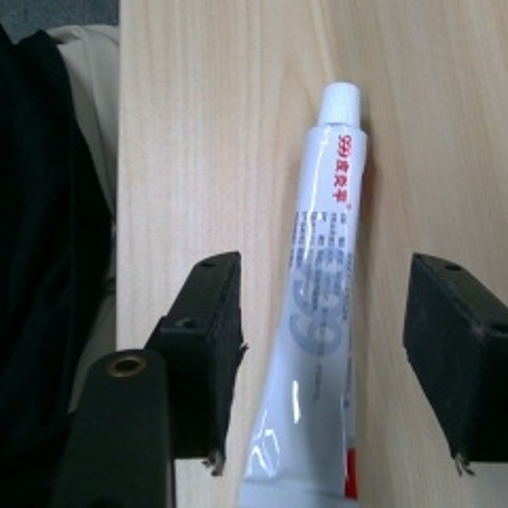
In reality, the white lid is 1.2 cm wide.
The distance from the camera to the white tube is 13.5 cm.
